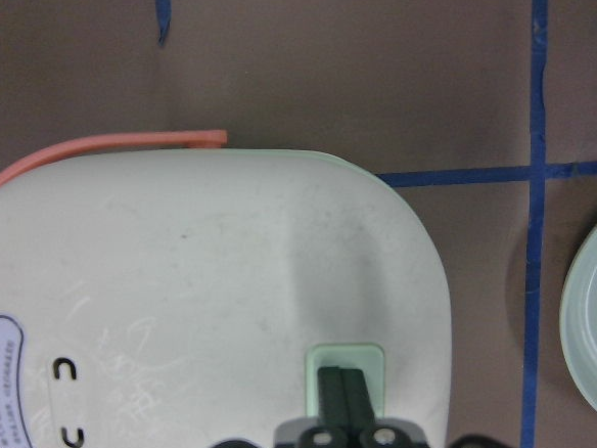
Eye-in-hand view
**Question:** Would you say the button at x=346, y=357 is behind point x=178, y=66, depth-wise, from the camera's view?
**Answer:** no

**Question:** Tell me the distance from the camera to point x=300, y=116. Answer in mm. Use a full sentence.
**Answer:** The camera depth at point x=300, y=116 is 317 mm.

**Question:** Need to know the nearer one: point x=162, y=162 or point x=515, y=204. Use a full sentence.
**Answer:** Looking at point x=162, y=162 and point x=515, y=204, the camera sits closer to point x=162, y=162.

**Question:** What depth would a depth sensor at the camera report for point x=276, y=323, in mm? Use a full sentence.
**Answer:** From the viewpoint of this photo, point x=276, y=323 is 150 mm away.

**Question:** Depth to point x=450, y=268, please. Answer in mm. Use a full sentence.
**Answer:** In this image, the depth of point x=450, y=268 is roughly 329 mm.

**Question:** Checking: how far is point x=521, y=250 from my camera right now, in mm? Use a full sentence.
**Answer:** The range from the camera to point x=521, y=250 is 323 mm.

